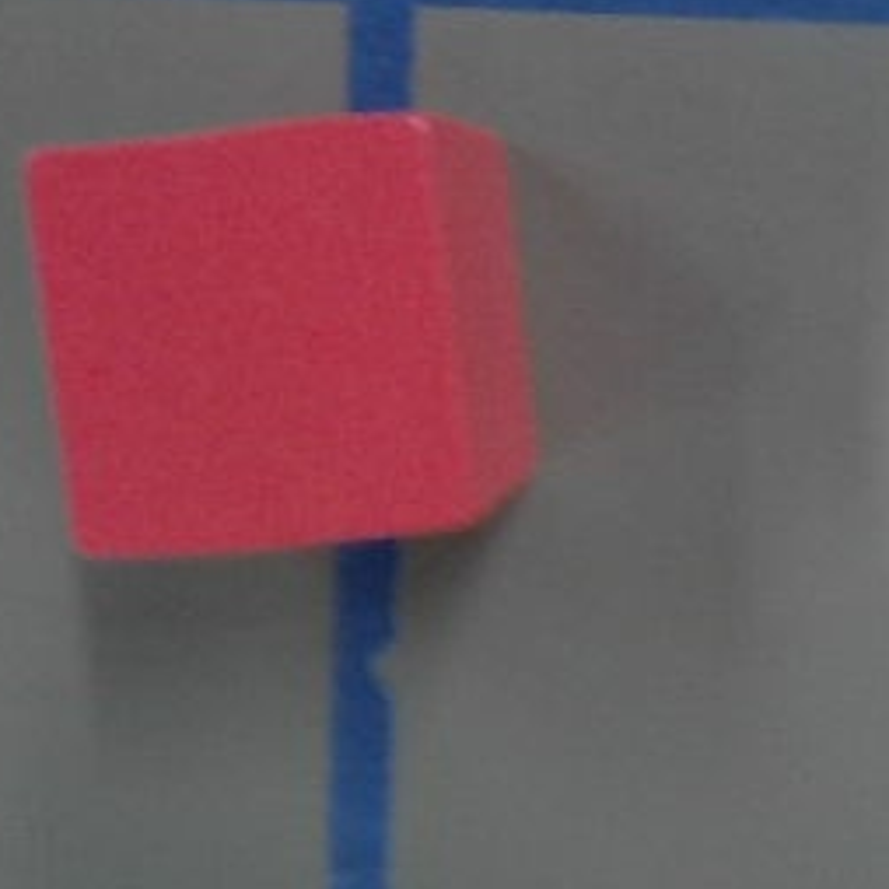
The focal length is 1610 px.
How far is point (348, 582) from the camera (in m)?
0.246
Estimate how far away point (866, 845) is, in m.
0.242
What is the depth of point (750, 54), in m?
0.232
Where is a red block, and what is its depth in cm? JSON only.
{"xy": [281, 302], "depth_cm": 19.2}
